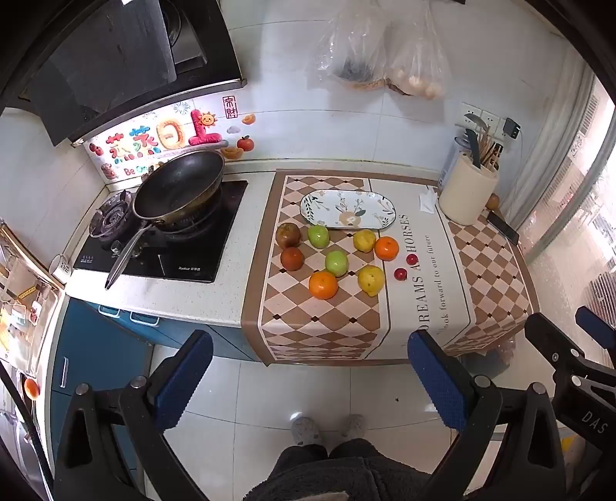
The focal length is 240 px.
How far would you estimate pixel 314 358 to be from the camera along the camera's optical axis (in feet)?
2.24

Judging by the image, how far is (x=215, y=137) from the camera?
2.291 ft

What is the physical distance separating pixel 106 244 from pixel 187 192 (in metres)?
0.39

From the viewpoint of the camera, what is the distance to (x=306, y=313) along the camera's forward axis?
0.52 m

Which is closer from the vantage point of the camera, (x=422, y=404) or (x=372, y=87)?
(x=372, y=87)

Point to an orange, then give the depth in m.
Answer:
(386, 248), 0.566 m

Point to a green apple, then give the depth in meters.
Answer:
[318, 236], 0.583 meters

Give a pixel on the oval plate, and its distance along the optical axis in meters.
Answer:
(347, 209), 0.688 meters

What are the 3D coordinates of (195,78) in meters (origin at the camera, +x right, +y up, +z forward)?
(-0.311, 0.494, 0.439)

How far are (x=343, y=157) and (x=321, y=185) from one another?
0.14 meters

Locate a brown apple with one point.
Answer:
(288, 235)

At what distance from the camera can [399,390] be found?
1076 millimetres

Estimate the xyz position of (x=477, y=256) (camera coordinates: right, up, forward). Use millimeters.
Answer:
(514, 17, 597)

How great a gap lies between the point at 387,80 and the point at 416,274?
54.5cm

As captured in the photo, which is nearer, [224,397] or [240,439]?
[240,439]

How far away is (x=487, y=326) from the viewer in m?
0.50

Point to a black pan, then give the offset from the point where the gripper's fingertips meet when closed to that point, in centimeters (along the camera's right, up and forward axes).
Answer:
(179, 185), offset (-43.6, 29.0, 54.5)

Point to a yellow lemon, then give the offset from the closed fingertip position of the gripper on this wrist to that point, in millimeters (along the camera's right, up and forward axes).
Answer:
(364, 241), offset (134, 86, 443)

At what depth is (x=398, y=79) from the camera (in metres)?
0.46

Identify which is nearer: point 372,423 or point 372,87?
point 372,87

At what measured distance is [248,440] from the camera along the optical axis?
0.93 m

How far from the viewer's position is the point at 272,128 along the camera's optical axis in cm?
68.4

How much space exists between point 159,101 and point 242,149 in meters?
0.35
